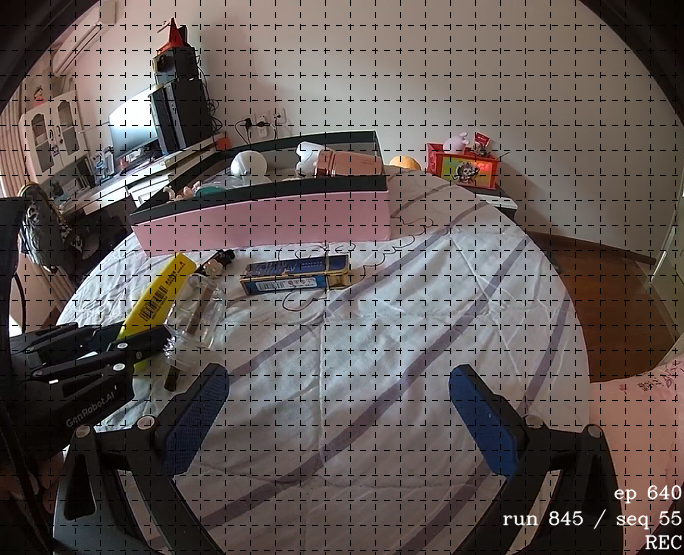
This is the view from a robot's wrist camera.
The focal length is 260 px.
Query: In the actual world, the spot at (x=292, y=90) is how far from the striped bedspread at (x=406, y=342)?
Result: 1410 mm
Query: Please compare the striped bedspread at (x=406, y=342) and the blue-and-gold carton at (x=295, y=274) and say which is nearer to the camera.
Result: the striped bedspread
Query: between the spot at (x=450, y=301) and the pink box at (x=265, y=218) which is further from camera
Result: the pink box at (x=265, y=218)
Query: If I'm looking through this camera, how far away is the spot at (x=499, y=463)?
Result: 59 mm
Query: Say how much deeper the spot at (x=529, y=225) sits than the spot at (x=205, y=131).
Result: 253 mm
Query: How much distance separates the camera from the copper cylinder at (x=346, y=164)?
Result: 193 mm
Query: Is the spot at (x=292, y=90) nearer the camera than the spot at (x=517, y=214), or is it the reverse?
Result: the spot at (x=292, y=90)
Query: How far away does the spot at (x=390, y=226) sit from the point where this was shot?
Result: 237 mm
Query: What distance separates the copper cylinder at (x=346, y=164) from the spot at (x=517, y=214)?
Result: 1627 mm
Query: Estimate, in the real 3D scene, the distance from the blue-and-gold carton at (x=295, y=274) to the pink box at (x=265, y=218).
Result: 73 mm
